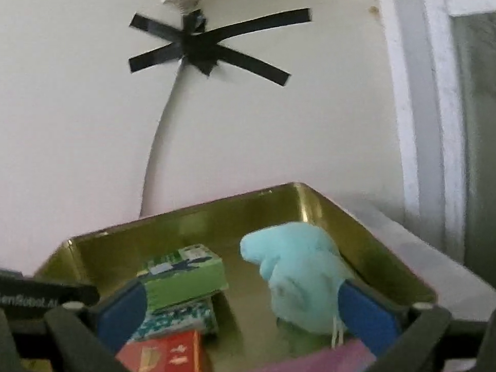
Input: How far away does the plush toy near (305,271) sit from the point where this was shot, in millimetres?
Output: 263
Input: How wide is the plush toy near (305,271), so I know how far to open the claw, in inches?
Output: 2.3
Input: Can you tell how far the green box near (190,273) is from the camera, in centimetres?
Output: 32.0
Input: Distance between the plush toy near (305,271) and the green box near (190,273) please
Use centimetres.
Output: 10.6
